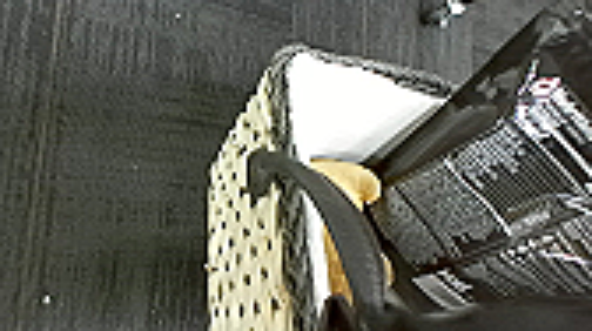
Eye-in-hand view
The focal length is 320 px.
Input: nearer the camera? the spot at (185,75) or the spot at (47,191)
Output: The spot at (47,191)
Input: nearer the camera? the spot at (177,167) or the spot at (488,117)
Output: The spot at (488,117)
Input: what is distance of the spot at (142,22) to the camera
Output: 35.7 cm
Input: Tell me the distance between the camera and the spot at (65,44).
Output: 32.3 cm
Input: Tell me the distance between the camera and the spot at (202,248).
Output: 37.6 cm
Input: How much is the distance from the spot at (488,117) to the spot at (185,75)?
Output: 31.8 cm
